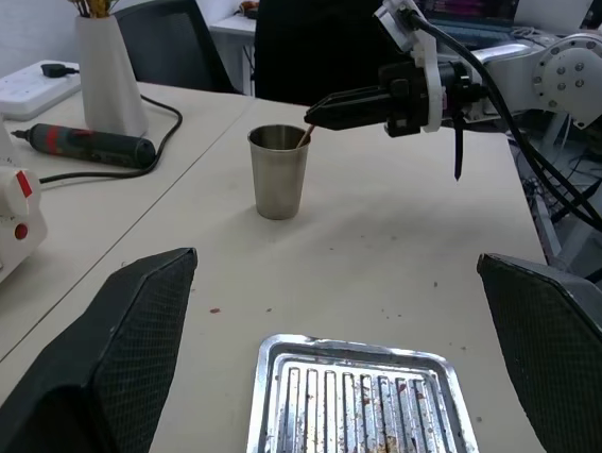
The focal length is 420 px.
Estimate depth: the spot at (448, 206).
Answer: 480 mm
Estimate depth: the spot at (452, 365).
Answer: 300 mm
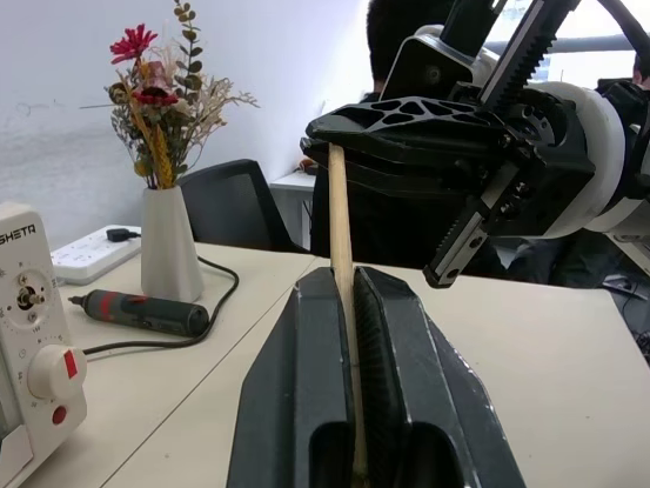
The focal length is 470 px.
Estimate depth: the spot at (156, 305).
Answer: 519 mm
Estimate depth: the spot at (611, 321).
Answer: 556 mm
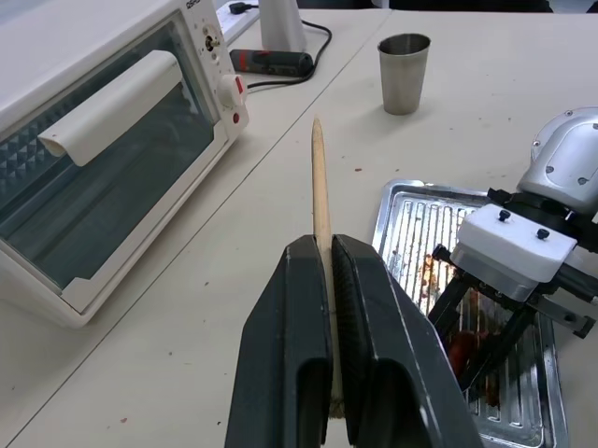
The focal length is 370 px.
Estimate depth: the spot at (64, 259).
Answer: 291 mm
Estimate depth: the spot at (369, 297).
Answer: 68 mm
